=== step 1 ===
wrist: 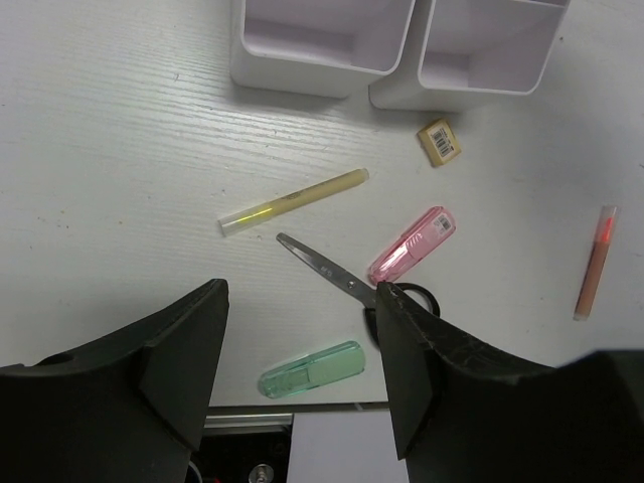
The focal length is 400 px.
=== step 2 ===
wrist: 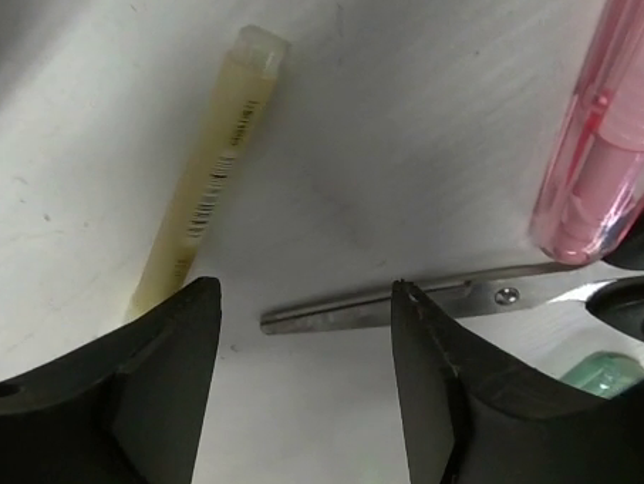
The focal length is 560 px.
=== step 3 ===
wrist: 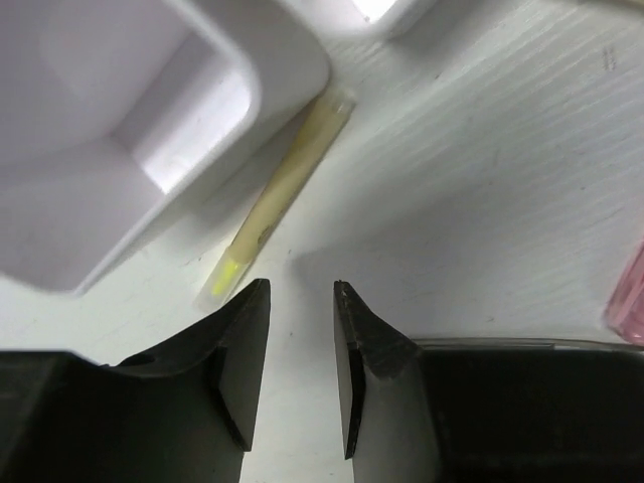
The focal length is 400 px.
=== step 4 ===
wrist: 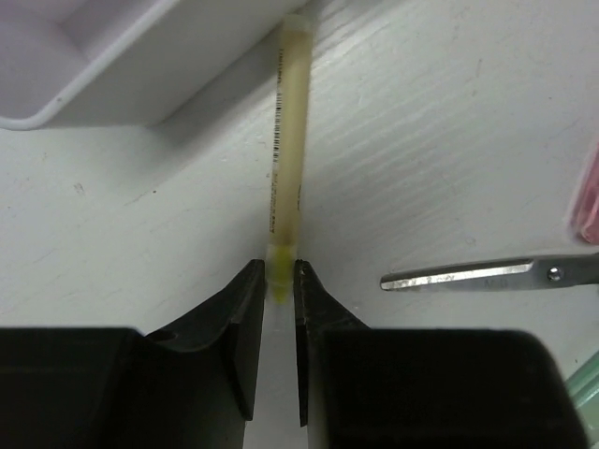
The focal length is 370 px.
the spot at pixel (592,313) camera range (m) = 0.161
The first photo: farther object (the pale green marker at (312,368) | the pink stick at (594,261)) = pink stick
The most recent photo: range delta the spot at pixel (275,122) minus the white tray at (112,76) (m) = 0.064
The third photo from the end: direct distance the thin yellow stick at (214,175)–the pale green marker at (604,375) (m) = 0.139
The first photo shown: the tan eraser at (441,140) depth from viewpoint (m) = 0.319
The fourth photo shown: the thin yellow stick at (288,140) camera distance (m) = 0.139
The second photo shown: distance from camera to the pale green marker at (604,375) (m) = 0.180
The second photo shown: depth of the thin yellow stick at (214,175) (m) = 0.133
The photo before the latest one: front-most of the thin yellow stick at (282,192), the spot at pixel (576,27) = spot at pixel (576,27)
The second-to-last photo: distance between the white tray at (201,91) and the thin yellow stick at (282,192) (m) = 0.049
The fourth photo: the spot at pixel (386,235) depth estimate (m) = 0.152
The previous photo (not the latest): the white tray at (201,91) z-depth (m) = 0.148
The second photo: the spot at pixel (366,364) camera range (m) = 0.183
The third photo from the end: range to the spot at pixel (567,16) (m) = 0.114
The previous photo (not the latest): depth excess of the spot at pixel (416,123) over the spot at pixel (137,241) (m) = 0.029
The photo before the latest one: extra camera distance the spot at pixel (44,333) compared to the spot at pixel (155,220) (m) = 0.150
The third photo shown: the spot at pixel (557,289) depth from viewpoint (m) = 0.150
